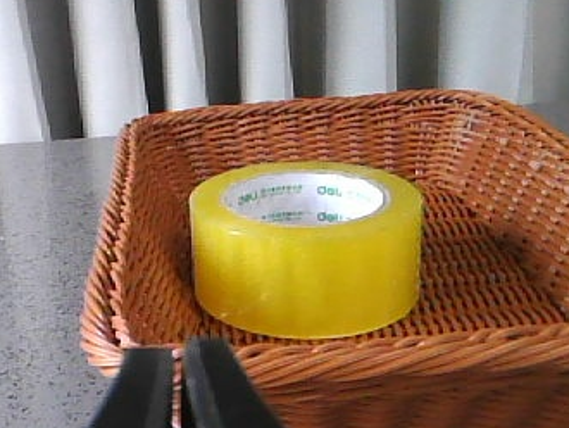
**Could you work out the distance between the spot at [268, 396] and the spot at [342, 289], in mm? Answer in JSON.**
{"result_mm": 103}

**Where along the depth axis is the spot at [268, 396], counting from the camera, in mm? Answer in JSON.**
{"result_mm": 269}

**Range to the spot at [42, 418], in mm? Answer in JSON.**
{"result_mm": 354}

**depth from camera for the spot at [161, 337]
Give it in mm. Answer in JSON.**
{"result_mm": 345}

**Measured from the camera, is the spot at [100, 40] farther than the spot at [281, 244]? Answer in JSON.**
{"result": true}

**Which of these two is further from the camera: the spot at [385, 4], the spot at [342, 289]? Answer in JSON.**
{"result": "spot at [385, 4]"}

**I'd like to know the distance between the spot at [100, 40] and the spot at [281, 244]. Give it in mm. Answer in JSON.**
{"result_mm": 444}

